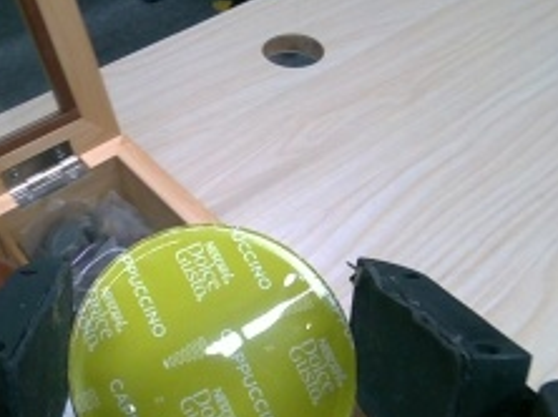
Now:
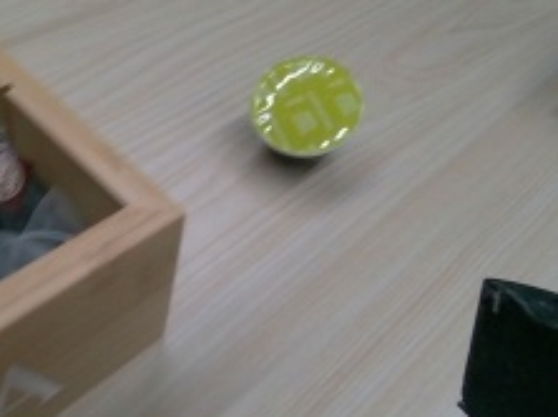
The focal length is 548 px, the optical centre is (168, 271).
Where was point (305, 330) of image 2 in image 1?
out of view
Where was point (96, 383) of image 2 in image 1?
out of view
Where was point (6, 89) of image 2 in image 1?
hidden
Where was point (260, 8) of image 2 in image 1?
[473, 142]
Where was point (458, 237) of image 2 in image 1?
out of view
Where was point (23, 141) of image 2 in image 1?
hidden
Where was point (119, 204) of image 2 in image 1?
out of view
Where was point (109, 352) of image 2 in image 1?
out of view
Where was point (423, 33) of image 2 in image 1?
out of view
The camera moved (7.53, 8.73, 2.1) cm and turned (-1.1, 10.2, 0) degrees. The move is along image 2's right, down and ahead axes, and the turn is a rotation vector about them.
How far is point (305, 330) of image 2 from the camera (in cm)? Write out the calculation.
Same point in image 1: out of view, so can't triangulate
Depth by eye ~ 22.6 cm
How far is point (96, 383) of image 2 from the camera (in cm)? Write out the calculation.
Same point in image 1: out of view, so can't triangulate
Depth by eye ~ 20.1 cm
